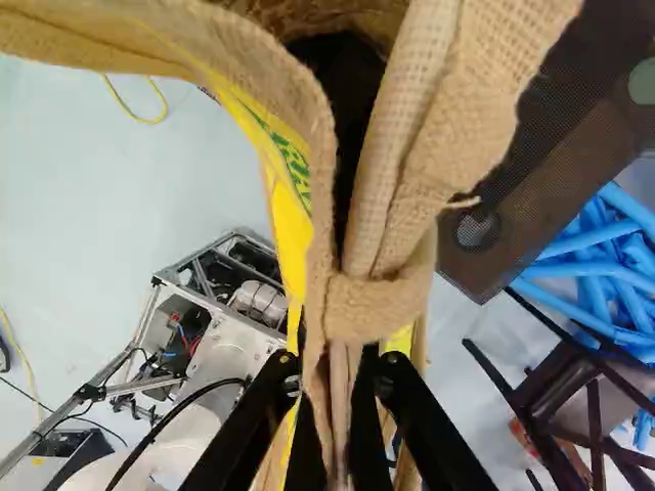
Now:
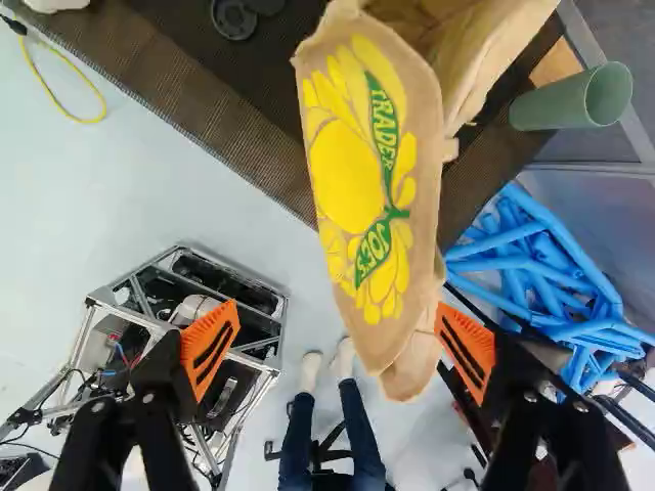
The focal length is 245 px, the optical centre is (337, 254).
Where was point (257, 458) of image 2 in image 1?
hidden
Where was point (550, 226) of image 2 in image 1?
[646, 226]
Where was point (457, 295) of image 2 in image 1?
[524, 303]
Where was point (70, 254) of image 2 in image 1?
[134, 247]
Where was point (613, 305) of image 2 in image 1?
out of view
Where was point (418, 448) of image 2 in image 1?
hidden
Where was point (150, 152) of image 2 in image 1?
[207, 150]
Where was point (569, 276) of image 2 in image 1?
out of view
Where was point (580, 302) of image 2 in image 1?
out of view
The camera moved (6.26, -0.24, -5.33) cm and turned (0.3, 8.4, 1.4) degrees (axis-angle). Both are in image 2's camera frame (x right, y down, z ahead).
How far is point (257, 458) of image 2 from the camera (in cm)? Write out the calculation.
Same point in image 1: hidden, so can't triangulate
Estimated depth ≈ 166.9 cm
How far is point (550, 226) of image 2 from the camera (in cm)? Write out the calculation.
Same point in image 1: (646, 226)
Lens distortion: too large to triangulate
Estimated depth ≈ 108.6 cm
